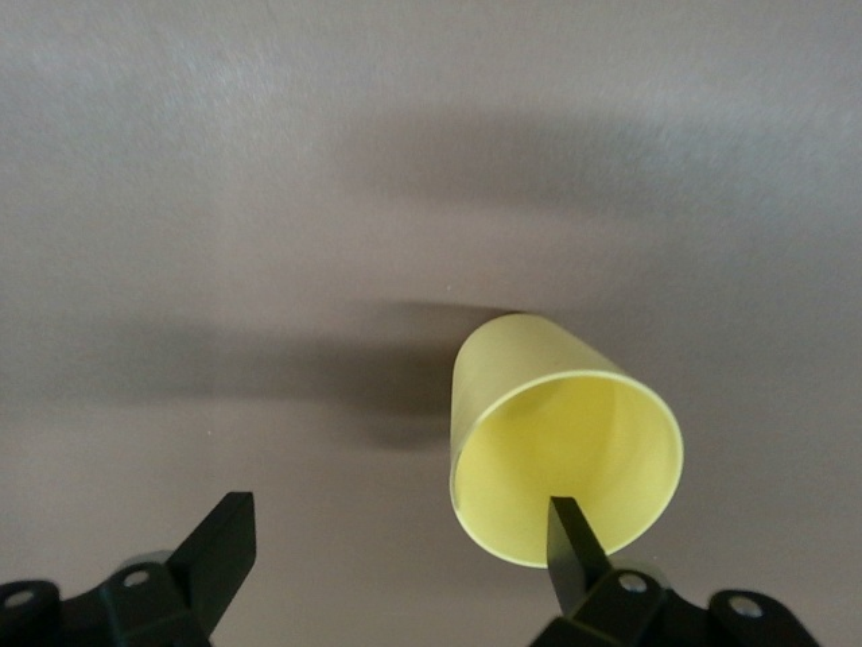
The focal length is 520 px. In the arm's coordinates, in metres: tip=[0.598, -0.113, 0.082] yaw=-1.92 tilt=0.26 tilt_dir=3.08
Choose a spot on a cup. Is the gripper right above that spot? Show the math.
Cup: pixel (552, 421)
Where the gripper would land: (399, 406)
Gap right in the image ≈ 0.068 m
Gap up in the image ≈ -0.002 m
Image right, in the arm's axes = (cos(yaw), sin(yaw)) = (cos(-1.92), sin(-1.92)) = (-0.342, -0.940)
Image up, in the arm's axes = (-sin(yaw), cos(yaw)) = (0.940, -0.342)
Move = gap right * image right + gap up * image up = 0.068 * (-0.342, -0.940) + (-0.002) * (0.940, -0.342) = (-0.025, -0.063) m
Goal = tip + move = (0.598, -0.113) + (-0.025, -0.063) = (0.573, -0.176) m
Distance to move = sqrt((-0.025)^2 + (-0.063)^2) = 0.068 m
Lined up (within 0.02 m)? 0.068 >= 0.02, so no
